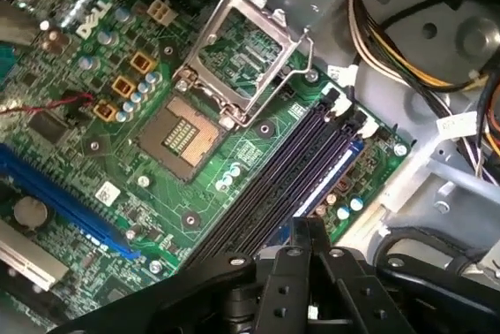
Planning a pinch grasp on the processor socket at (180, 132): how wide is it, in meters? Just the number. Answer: 0.04
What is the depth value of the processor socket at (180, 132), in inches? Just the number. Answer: 8
